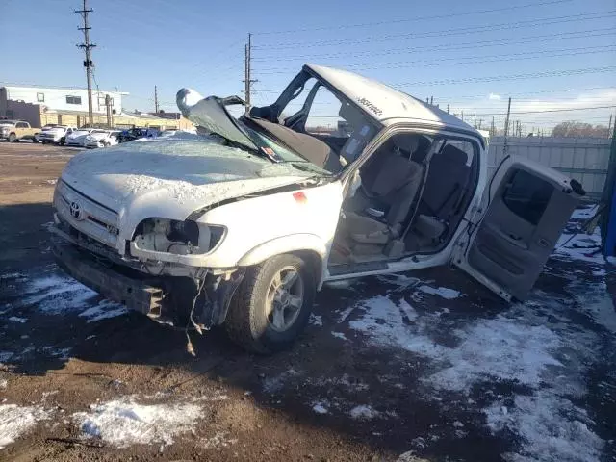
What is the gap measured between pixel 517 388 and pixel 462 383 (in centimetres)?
40

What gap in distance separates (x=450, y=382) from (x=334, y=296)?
182 centimetres

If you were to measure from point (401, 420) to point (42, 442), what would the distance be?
209cm

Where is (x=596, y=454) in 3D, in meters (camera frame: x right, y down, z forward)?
(1.68, 1.31, 2.87)

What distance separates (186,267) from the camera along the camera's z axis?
3150 millimetres

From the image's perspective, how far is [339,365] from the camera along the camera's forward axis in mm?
3762

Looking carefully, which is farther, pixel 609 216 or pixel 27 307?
pixel 609 216

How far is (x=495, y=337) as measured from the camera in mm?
4492

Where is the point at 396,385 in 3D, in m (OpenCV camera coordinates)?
(0.63, 1.11, 3.54)

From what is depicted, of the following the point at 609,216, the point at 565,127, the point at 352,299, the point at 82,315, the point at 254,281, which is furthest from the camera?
the point at 565,127

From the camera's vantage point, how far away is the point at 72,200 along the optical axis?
3.65 m

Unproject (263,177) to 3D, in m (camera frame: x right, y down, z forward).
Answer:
(-0.34, -0.40, 3.70)

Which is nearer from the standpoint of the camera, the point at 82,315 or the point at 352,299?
the point at 82,315

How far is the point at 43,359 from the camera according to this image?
11.6 ft

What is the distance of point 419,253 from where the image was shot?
5320 millimetres

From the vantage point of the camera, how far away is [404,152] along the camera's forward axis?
5801 millimetres

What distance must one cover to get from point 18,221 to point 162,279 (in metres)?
5.67

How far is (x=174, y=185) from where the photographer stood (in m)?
3.40

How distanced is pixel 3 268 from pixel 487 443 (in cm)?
519

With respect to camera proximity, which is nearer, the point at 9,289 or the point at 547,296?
the point at 9,289

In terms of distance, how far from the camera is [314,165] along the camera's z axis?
4.39m

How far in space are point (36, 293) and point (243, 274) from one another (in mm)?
2618

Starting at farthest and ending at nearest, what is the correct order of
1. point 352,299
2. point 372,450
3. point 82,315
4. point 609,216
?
point 609,216 > point 352,299 > point 82,315 > point 372,450
